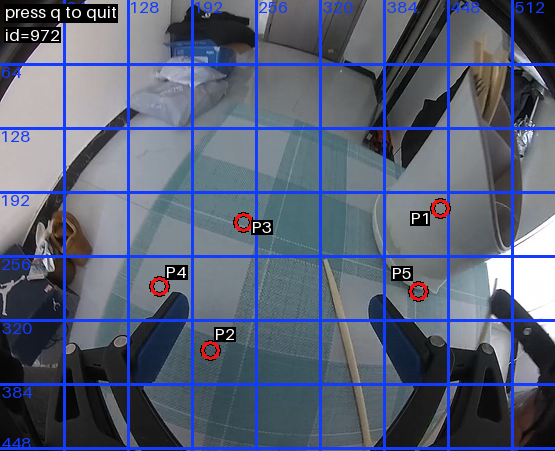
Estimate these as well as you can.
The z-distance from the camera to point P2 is 11.9 centimetres.
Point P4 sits 12.8 centimetres from the camera.
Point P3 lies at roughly 16.4 centimetres from the camera.
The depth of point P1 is 10.9 centimetres.
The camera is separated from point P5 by 17.3 centimetres.
